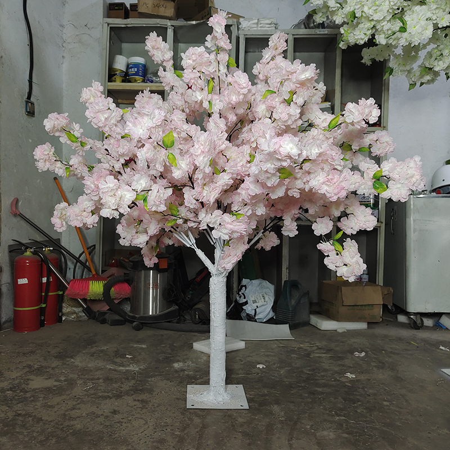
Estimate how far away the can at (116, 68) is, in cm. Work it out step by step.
Edge pixels: (120, 55), (115, 82)
Physical span ≈ 19.4 cm
Apparent span = √((120 − 115)² + (82 − 55)²) = 27 px
Focal length ≈ 430 px
Depth = focal length × physical span / apparent span = 430 × 19.4 / 27 = 309.0 cm
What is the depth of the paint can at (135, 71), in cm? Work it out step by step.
Edge pixels: (136, 56), (136, 82)
Physical span ≈ 18.1 cm
Apparent span = 82 − 56 = 26 px
Depth = focal length × physical span / apparent span = 430 × 18.1 / 26 = 299.3 cm
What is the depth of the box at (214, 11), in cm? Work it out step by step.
Edge pixels: (193, 17), (243, 17)
Physical span ≈ 35.6 cm
Apparent span = 243 − 193 = 50 px
Depth = focal length × physical span / apparent span = 430 × 35.6 / 50 = 306.2 cm
